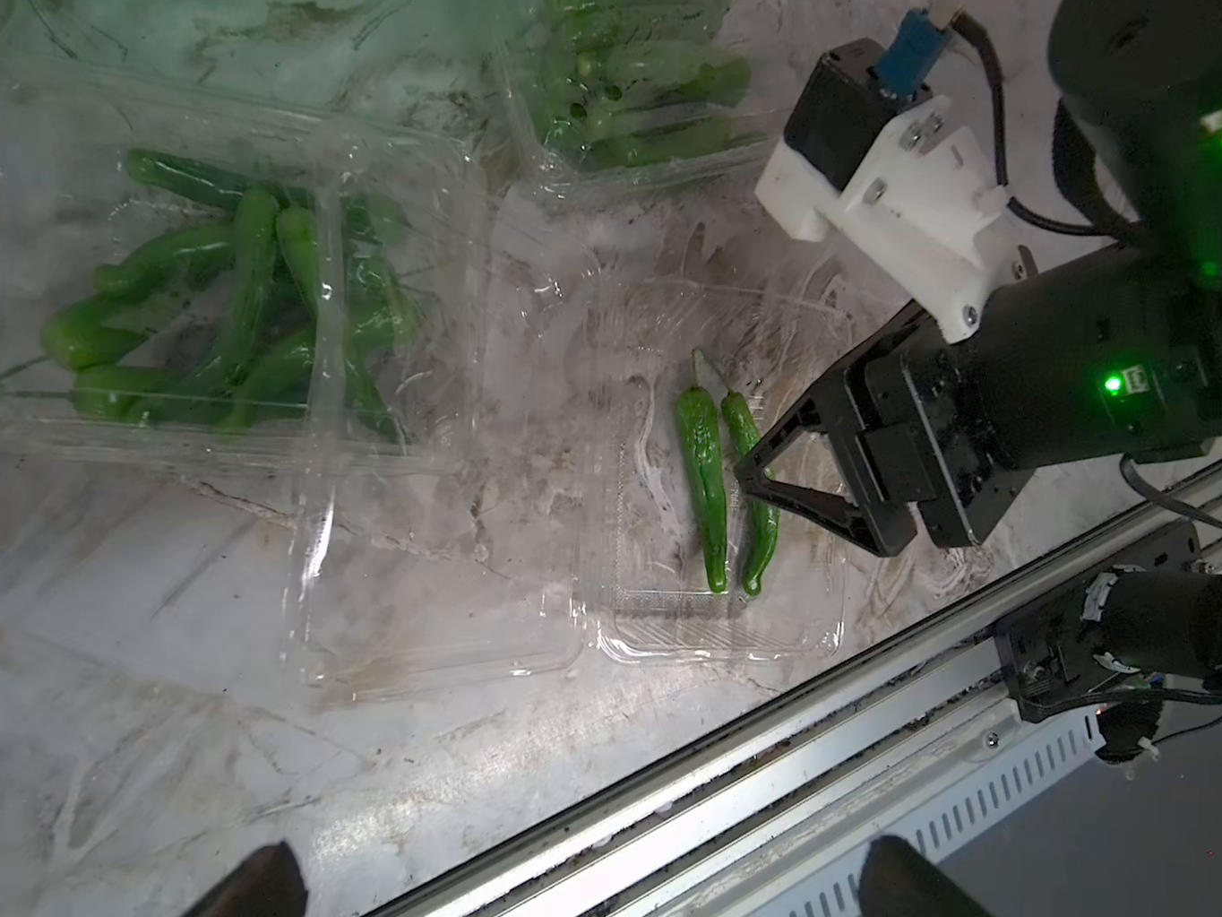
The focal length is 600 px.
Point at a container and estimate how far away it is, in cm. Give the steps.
Location: (60, 196)
Opposite edges: (207, 461), (235, 98)
Size in pixels = √((235 − 207)² + (461 − 98)²) = 364 px
Real size ≈ 15.9 cm
Distance from the camera = focal length × real size ÷ size in pixels = 600 × 15.9 ÷ 364 = 26.2 cm
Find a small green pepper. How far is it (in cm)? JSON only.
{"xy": [699, 420], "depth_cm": 32.9}
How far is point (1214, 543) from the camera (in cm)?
46.6
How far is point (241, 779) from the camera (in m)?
0.278
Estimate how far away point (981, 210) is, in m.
0.185
